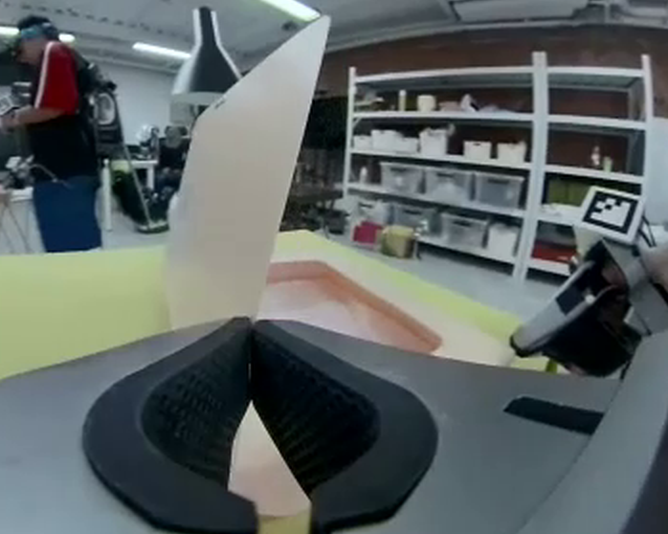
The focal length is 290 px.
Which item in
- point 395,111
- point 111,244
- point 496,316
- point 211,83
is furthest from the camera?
point 395,111

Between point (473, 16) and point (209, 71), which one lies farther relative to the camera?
point (473, 16)

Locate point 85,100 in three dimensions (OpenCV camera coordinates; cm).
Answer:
(-101.1, -64.7, 76.3)

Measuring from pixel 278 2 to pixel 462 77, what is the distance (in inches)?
84.14

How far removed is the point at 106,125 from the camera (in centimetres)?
87.1

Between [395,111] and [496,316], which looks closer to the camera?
[496,316]

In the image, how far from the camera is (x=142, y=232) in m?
2.603

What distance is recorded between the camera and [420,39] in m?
3.184

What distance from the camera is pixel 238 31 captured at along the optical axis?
350.1 cm

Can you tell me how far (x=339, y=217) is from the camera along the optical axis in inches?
151.89

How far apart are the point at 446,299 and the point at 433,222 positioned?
2.832 metres

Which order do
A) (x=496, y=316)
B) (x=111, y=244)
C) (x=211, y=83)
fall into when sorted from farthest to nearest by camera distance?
(x=111, y=244) > (x=496, y=316) > (x=211, y=83)

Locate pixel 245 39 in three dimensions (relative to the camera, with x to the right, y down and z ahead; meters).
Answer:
(-1.337, -3.917, 3.834)

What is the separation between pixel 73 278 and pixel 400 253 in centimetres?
305.5

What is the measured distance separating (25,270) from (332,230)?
3.596 meters

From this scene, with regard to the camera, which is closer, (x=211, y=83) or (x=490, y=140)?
(x=211, y=83)

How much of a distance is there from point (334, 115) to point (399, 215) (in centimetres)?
171.8

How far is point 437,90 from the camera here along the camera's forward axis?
3.223 metres

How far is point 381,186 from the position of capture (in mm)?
3333

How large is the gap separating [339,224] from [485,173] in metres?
1.810

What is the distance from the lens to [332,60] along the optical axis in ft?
12.753

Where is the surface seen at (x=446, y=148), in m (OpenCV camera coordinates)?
(1.253, -1.180, 2.968)

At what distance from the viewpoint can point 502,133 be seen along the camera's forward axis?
2877 millimetres
